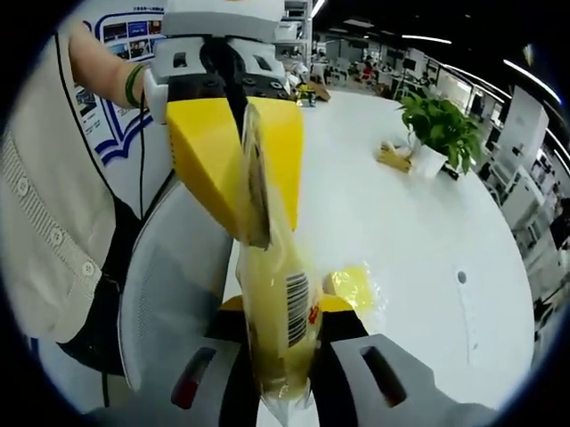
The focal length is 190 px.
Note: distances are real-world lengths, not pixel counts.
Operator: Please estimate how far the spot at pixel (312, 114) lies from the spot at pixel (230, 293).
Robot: 97.1cm.
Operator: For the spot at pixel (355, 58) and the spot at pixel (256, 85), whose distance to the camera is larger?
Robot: The spot at pixel (355, 58).
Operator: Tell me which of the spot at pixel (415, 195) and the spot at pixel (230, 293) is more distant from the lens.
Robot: The spot at pixel (415, 195).
